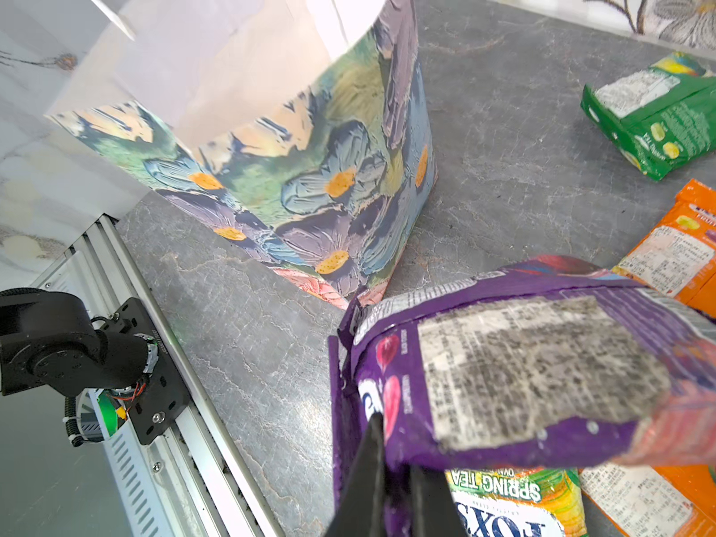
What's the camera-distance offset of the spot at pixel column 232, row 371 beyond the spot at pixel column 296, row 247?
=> 0.211 m
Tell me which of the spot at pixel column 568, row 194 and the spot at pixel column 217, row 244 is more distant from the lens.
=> the spot at pixel column 217, row 244
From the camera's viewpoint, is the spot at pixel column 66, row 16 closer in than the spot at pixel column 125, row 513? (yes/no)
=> no
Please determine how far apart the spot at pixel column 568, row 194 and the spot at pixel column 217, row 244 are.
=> 0.493 m
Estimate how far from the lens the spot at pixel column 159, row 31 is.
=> 0.222 m
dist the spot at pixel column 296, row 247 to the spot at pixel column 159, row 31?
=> 0.170 m
